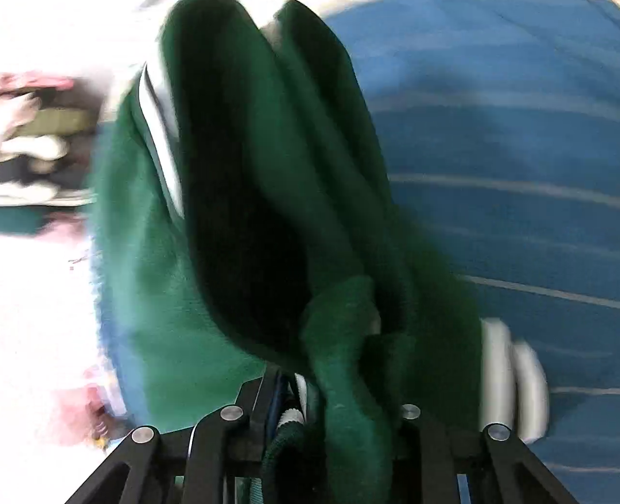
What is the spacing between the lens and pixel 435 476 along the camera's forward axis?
4.3 cm

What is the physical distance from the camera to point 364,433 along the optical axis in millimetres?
57

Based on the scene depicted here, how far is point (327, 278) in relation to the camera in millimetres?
88

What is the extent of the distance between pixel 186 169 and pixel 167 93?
0.02 metres

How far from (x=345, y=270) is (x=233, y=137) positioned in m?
0.05

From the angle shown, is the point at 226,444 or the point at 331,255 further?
the point at 331,255

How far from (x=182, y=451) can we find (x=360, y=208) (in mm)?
84

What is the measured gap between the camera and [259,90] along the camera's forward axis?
7.6 cm

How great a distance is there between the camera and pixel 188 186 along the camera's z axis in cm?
7.3

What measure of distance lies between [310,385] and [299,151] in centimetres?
6.3

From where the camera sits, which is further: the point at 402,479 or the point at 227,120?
the point at 227,120

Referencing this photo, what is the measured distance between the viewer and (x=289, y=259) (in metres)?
0.09

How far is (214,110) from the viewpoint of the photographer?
75 millimetres

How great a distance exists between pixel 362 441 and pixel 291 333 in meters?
0.04

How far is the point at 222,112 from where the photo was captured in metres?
0.08

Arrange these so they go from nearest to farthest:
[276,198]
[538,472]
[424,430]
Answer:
[538,472] → [424,430] → [276,198]

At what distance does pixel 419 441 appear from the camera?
0.184 ft

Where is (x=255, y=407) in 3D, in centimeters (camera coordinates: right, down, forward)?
(-1.5, 4.2, 7.3)

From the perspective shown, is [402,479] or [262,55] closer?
[402,479]

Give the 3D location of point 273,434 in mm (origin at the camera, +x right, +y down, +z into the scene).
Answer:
(-10, 47, 66)

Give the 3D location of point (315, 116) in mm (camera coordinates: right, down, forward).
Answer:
(1, -41, 83)

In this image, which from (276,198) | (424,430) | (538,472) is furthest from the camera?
(276,198)

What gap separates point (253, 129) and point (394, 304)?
6.7 cm
